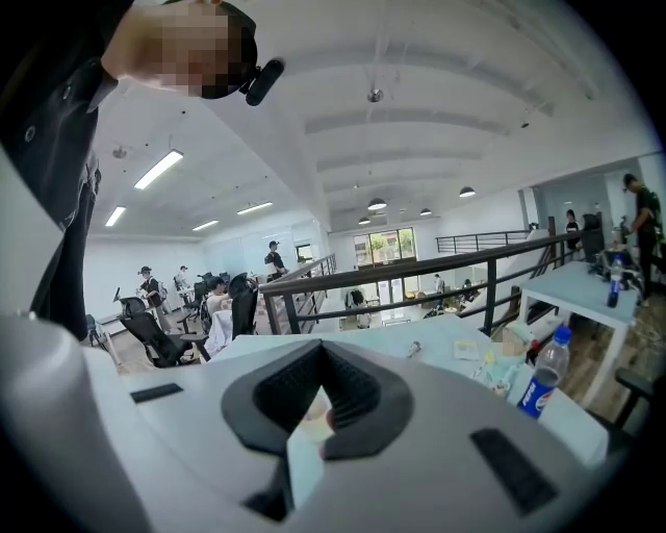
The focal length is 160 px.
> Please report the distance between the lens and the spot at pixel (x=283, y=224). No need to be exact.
About 17 feet.
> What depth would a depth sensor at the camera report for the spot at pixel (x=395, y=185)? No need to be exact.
About 18 feet.
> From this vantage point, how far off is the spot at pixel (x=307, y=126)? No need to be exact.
About 8 feet.
